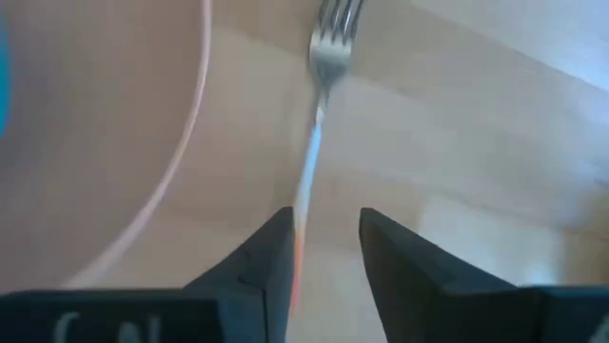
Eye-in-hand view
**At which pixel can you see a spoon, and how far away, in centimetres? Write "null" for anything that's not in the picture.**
null

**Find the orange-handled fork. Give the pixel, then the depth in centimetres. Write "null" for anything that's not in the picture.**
(319, 124), 17 cm

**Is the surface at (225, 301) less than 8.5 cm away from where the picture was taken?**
yes

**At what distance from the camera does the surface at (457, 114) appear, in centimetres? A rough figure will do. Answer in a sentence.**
The z-distance from the camera to the surface at (457, 114) is 19 cm.

